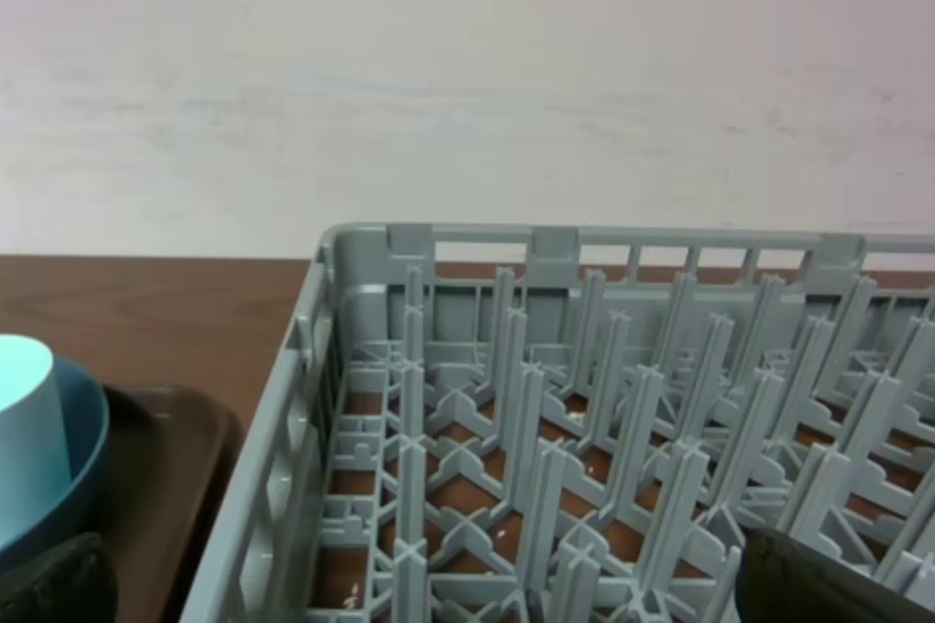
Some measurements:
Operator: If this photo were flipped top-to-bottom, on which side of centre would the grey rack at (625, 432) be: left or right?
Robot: right
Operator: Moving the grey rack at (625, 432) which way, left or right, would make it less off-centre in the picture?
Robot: left
